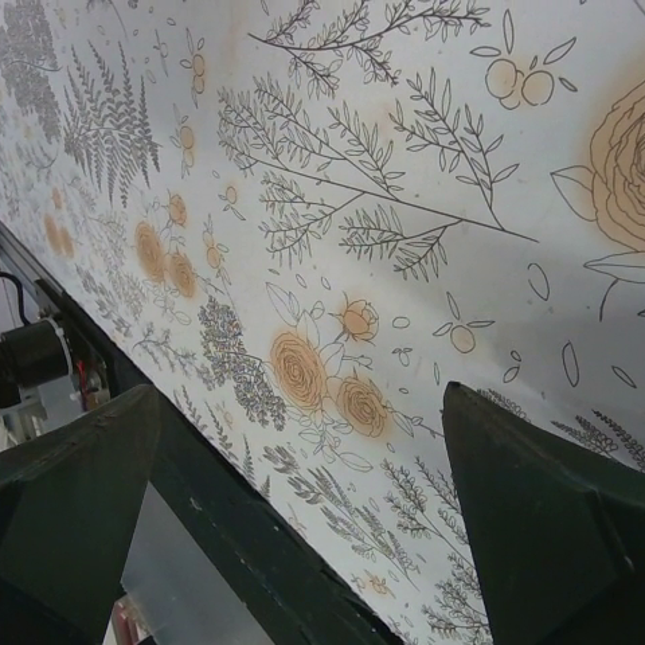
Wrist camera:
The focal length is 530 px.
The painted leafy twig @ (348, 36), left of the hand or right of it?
Right

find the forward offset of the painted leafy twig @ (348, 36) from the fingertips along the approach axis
0.098 m

